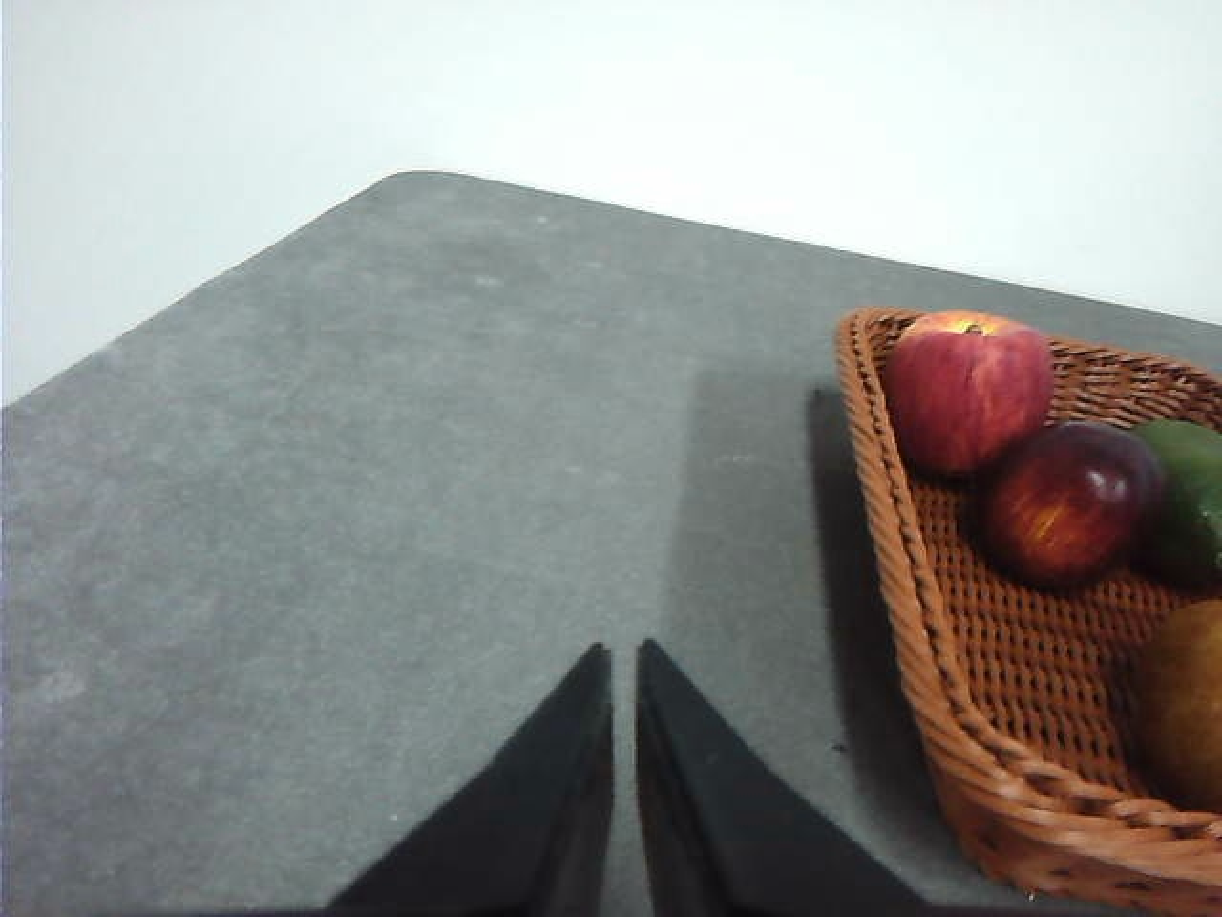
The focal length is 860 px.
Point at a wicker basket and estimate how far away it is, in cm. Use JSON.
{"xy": [1016, 686], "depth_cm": 29.3}
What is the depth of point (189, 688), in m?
0.252
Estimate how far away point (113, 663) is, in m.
0.255
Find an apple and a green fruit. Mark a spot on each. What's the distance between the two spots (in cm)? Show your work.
Apple: at (969, 373), depth ≈ 35.9 cm
Green fruit: at (1180, 549), depth ≈ 33.4 cm
Difference across the image ≈ 10.0 cm
Depth difference = 35.9 - 33.4 = 2.5 cm
Total distance = sqrt(difference across the image^2 + depth difference^2) = sqrt(10.0^2 + 2.5^2) = 10.3 cm
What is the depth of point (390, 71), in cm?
67.3
